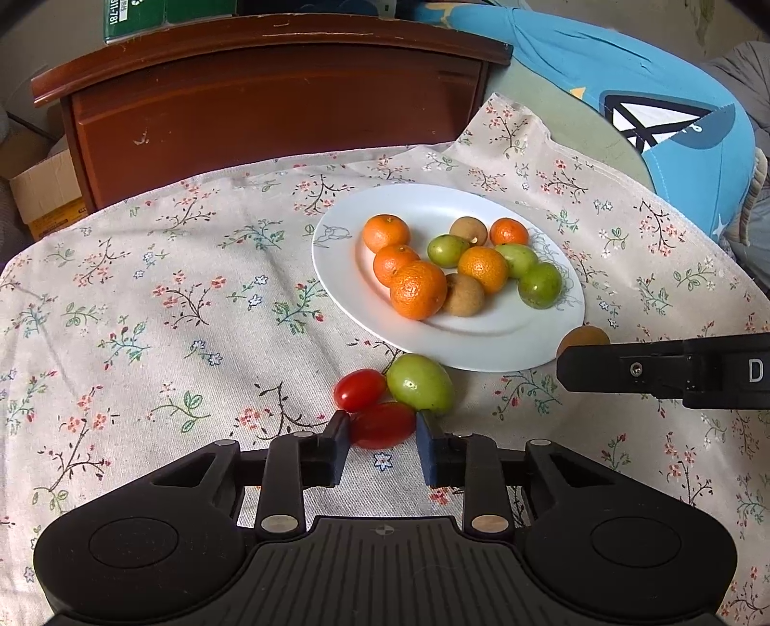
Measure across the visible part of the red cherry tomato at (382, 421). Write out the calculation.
Actual size: about 2.1 cm
Edges: (381, 403), (384, 449)
Size in the image = sqrt((384 - 381)^2 + (449 - 403)^2) = 46 px
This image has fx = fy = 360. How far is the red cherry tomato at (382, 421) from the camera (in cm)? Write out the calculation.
Depth = focal length * actual size / size in the image = 360 * 2.1 / 46 = 16.4 cm
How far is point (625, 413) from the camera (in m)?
0.19
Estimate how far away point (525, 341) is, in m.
0.21
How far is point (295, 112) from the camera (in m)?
0.29
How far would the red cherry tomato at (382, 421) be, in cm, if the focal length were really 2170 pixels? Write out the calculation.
Depth = focal length * actual size / size in the image = 2170 * 2.1 / 46 = 99.1 cm
